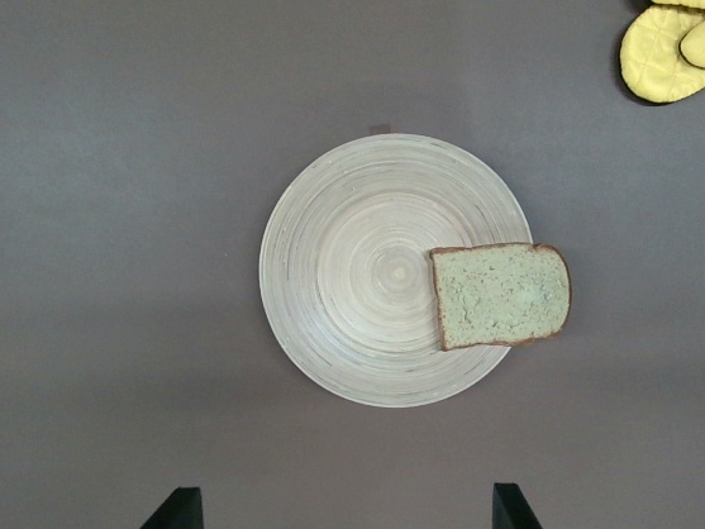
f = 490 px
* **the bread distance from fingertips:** 0.395 m
